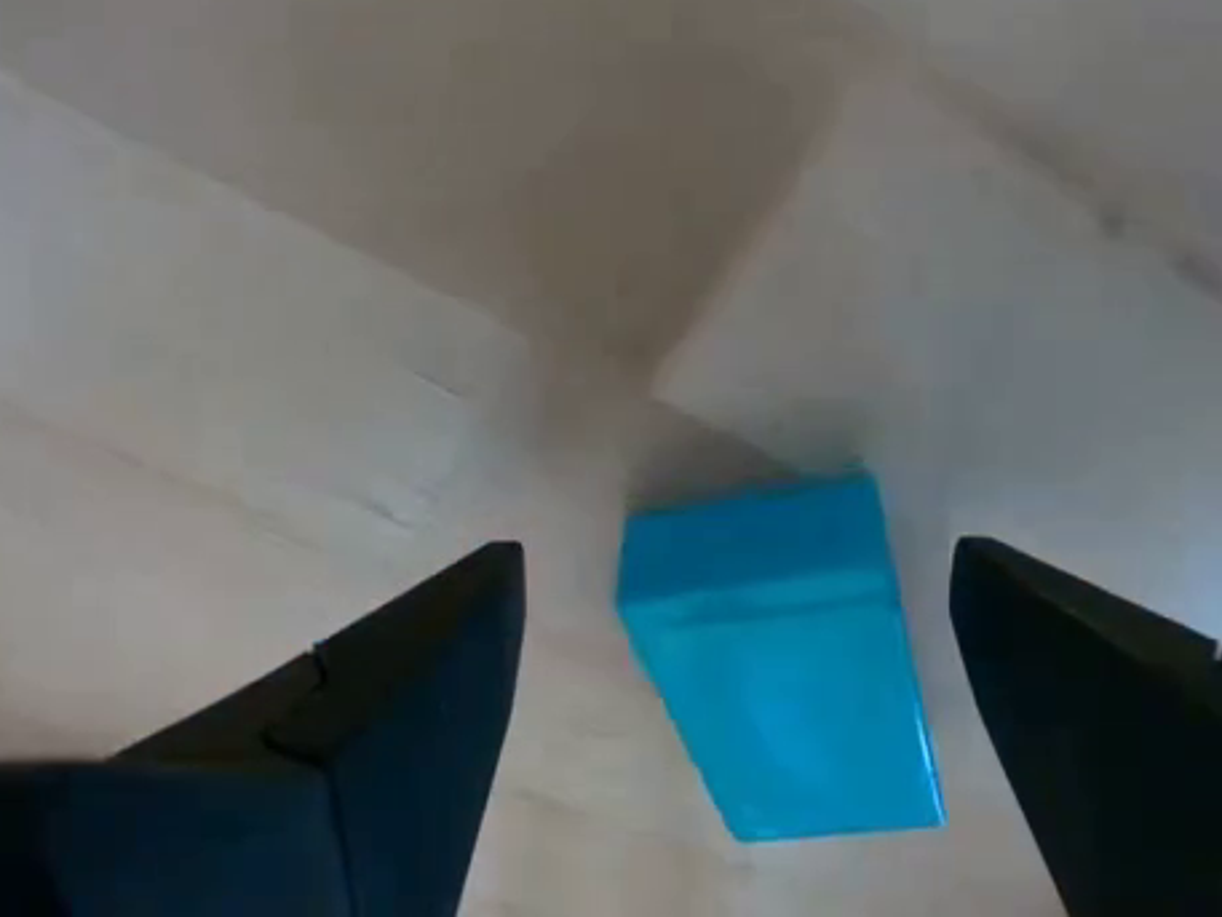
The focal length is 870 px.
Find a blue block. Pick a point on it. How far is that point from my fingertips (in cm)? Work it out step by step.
Where the fingertips would meet: at (751, 578), depth ≈ 10.9 cm
Blue block: at (758, 578), depth ≈ 10.4 cm
Ahead = object depth − fingertip depth = 10.4 − 10.9 = -0.5 cm
Right of the fingertips ≈ 0.0 cm
Down from the fingertips ≈ -0.1 cm
Distance = √(ahead² + right² + down²) = √((-0.5)² + 0.0² + (-0.1)²) = 0.5 cm
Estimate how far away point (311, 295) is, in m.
0.103
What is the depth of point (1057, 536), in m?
0.120
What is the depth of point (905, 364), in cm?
10.4
